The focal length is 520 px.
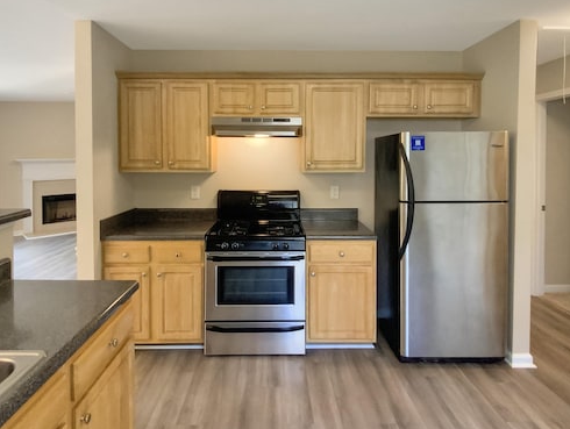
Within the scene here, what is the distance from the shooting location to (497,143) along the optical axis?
137 inches

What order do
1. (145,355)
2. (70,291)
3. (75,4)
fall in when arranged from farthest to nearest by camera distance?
(145,355), (75,4), (70,291)

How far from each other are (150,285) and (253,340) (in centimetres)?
83

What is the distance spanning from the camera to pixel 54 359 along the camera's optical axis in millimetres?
1298

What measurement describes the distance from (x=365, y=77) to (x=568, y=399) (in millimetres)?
2566

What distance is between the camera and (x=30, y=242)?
857 cm

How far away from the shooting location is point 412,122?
4.41 metres

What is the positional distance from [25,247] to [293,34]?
6.26m

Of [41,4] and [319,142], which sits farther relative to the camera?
[319,142]

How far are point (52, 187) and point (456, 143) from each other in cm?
746

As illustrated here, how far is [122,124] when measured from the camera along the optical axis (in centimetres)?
399

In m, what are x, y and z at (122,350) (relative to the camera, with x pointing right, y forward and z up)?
(-0.63, 1.99, -0.53)

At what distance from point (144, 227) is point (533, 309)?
3669 mm

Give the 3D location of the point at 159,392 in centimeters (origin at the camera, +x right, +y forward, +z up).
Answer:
(-75, 311, -107)

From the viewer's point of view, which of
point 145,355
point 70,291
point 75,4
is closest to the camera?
point 70,291

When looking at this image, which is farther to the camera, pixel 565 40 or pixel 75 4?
pixel 565 40

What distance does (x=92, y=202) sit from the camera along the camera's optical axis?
136 inches

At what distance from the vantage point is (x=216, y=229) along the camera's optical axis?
152 inches

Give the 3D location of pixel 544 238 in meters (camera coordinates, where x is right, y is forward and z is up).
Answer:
(2.71, 5.50, -0.26)

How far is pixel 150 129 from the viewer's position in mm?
4012

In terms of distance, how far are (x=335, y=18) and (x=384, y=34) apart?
0.55 m

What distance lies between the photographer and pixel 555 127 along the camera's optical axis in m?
5.44
